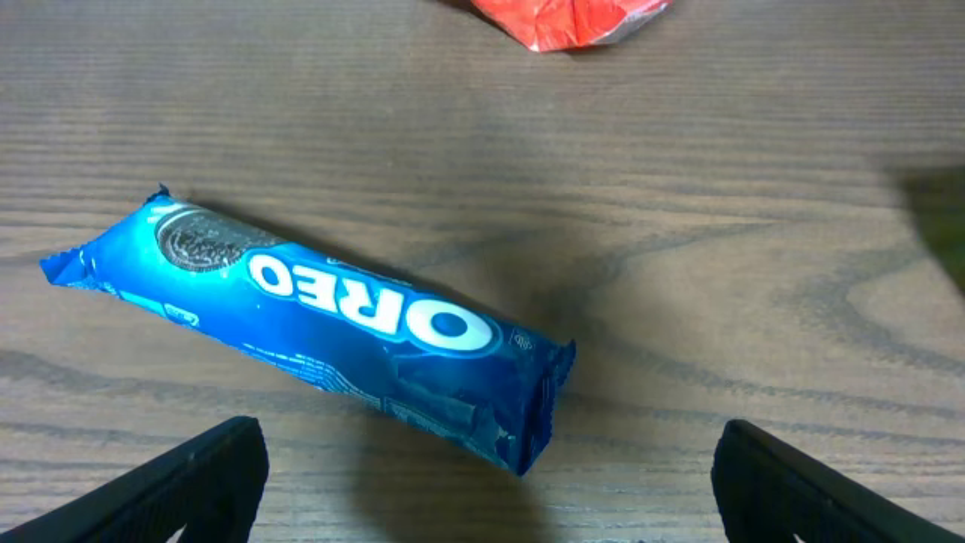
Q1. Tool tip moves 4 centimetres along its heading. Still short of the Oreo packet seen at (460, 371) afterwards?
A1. yes

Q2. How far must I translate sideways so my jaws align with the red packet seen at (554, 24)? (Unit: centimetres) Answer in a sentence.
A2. The left/right displacement of the red packet seen at (554, 24) relative to the tool tip is 3.4 centimetres to the right.

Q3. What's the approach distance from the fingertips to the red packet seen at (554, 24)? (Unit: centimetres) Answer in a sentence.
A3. Looking down the gripper's axis, the fingertips are behind the red packet seen at (554, 24) by 19.6 centimetres.

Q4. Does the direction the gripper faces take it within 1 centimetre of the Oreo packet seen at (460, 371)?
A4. no

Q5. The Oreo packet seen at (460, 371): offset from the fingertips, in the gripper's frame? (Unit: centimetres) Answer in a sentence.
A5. The TCP reaches the Oreo packet seen at (460, 371) after a tool-frame translation of 0.7 centimetres to the left, 2.6 centimetres down and 5.7 centimetres forward.

